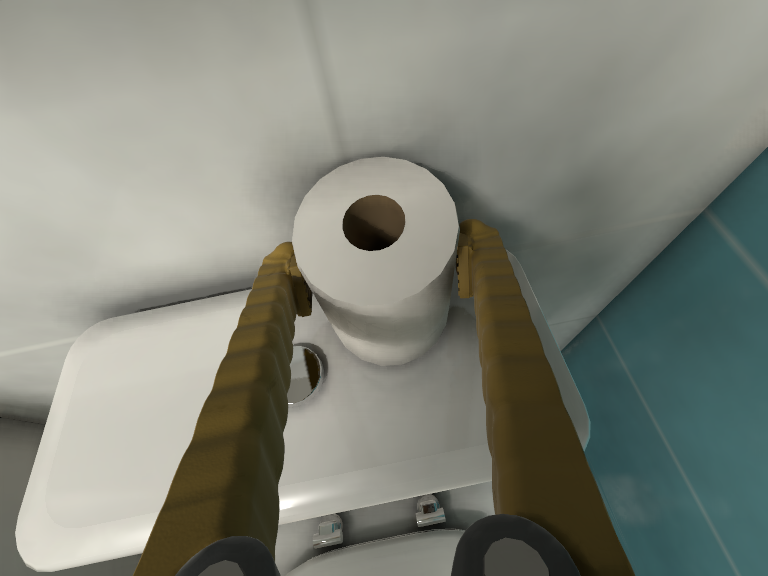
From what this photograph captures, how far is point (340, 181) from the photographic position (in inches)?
8.21

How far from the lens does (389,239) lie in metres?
0.235

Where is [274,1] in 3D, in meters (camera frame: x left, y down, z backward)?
(0.046, -0.120, -0.145)

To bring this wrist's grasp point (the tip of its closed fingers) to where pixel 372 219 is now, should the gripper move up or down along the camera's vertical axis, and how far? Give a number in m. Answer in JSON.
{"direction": "up", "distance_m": 0.025}

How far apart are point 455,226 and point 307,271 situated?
81 millimetres

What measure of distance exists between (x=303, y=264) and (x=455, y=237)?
0.080 metres

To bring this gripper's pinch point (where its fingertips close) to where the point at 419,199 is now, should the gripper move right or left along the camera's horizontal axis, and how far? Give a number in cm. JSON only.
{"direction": "right", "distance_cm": 2.1}

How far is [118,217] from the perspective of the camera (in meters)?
0.226

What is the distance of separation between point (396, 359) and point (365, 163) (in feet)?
0.419

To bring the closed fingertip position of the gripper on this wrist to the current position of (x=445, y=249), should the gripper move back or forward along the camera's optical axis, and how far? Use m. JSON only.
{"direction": "back", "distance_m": 0.056}

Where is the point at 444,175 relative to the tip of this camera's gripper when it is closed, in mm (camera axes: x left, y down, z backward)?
(-44, -61, -11)

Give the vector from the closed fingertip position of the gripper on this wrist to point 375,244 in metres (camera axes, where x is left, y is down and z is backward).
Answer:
(0.004, -0.012, -0.007)

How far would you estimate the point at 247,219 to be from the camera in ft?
0.811

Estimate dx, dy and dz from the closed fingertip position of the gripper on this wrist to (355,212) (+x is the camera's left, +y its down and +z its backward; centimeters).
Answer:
(1.5, -2.7, 2.8)

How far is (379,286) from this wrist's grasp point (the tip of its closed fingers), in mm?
66

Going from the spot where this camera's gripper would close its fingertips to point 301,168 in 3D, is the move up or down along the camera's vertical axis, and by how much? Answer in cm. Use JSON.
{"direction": "up", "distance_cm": 5.7}

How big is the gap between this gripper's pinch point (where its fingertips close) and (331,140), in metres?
0.080

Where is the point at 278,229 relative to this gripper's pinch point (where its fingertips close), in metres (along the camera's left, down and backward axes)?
(0.078, -0.026, -0.028)

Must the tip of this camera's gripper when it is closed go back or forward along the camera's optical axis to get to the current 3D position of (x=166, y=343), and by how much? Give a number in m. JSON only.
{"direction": "forward", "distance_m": 0.041}

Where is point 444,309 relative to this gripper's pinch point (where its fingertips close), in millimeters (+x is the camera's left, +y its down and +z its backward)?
(-40, 31, 13)
